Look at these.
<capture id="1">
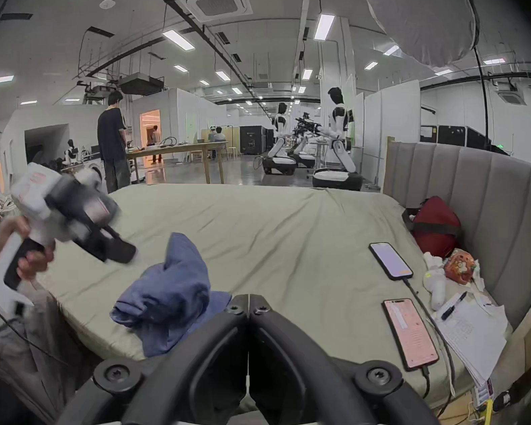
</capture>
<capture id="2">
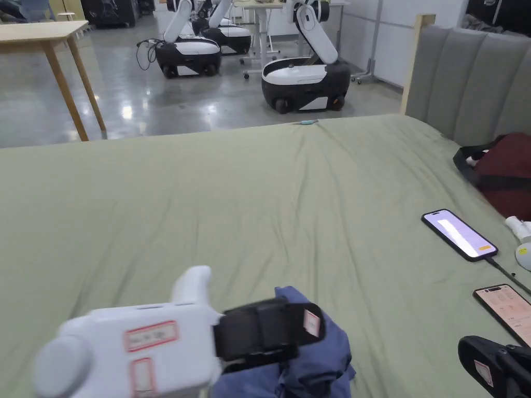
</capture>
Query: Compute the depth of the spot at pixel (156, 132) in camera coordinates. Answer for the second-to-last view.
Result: Looks like 20.9 feet.
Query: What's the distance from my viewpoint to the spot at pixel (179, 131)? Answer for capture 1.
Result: It's about 20.9 feet away.
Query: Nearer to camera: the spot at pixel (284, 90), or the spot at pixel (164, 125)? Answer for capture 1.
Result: The nearer one is the spot at pixel (164, 125).
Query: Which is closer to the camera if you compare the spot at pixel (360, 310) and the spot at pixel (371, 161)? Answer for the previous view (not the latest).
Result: The closer one is the spot at pixel (360, 310).
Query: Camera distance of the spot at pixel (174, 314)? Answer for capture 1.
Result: 0.8 feet from the camera.
